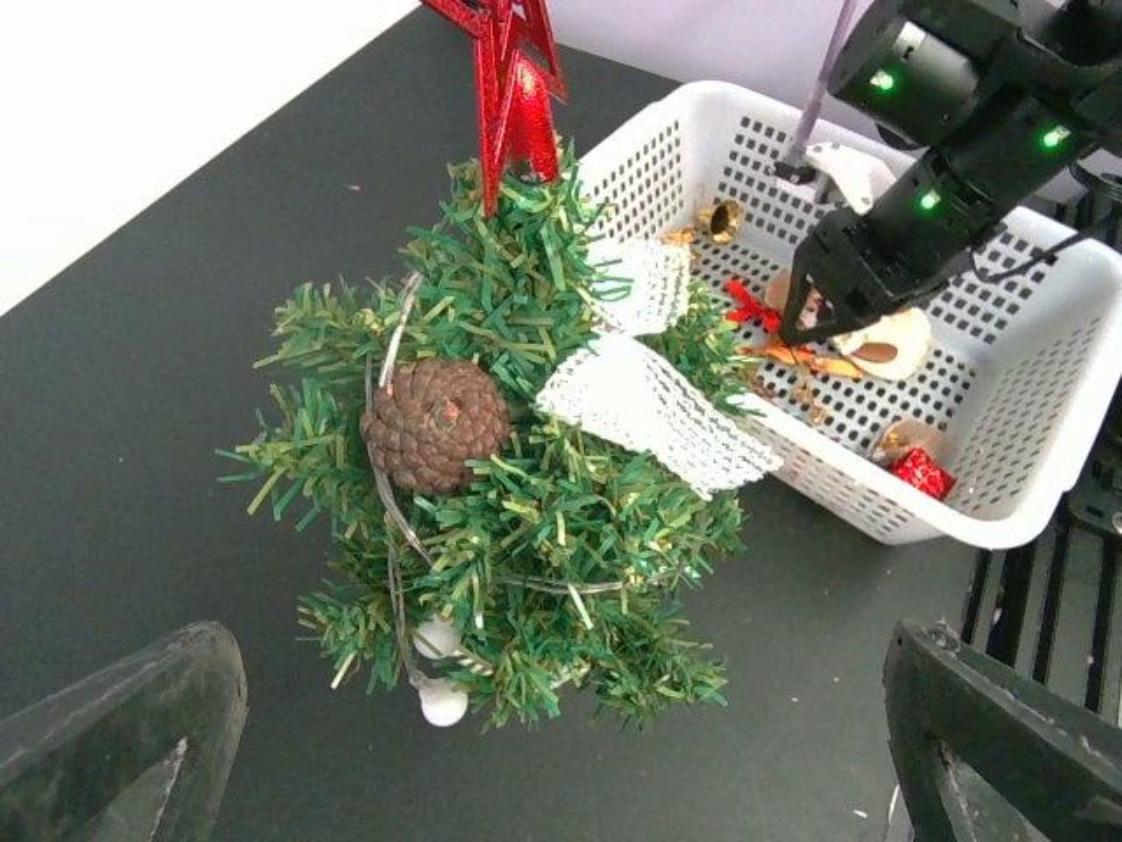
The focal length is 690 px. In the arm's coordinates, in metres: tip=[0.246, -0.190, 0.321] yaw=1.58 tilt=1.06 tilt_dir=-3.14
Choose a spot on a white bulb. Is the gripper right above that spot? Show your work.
White bulb: pixel (433, 639)
Where the gripper would land: (557, 840)
Gap right in the image ~ -0.040 m
Gap up in the image ~ 0.038 m
Image right, in the arm's axes = (cos(yaw), sin(yaw)) = (cos(1.58), sin(1.58)) = (-0.009, 1.000)
Image up, in the arm's axes = (-sin(yaw), cos(yaw)) = (-1.000, -0.009)
Move = gap right * image right + gap up * image up = -0.040 * (-0.009, 1.000) + 0.038 * (-1.000, -0.009) = (-0.038, -0.040) m
Target = tip + move = (0.246, -0.190) + (-0.038, -0.040) = (0.208, -0.230) m
Distance to move = sqrt((-0.038)**2 + (-0.040)**2) = 0.055 m
Lined up (within 0.02 m)? 0.055 >= 0.02, so no
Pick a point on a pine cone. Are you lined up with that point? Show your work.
Pine cone: pixel (442, 416)
Where the gripper would land: (557, 840)
Gap right in the image ~ -0.033 m
Gap up in the image ~ 0.078 m
Image right, in the arm's axes = (cos(yaw), sin(yaw)) = (cos(1.58), sin(1.58)) = (-0.009, 1.000)
Image up, in the arm's axes = (-sin(yaw), cos(yaw)) = (-1.000, -0.009)
Move = gap right * image right + gap up * image up = -0.033 * (-0.009, 1.000) + 0.078 * (-1.000, -0.009) = (-0.078, -0.034) m
Target = tip + move = (0.246, -0.190) + (-0.078, -0.034) = (0.168, -0.224) m
Distance to move = sqrt((-0.078)**2 + (-0.034)**2) = 0.085 m
Lined up (within 0.02 m)? 0.085 >= 0.02, so no
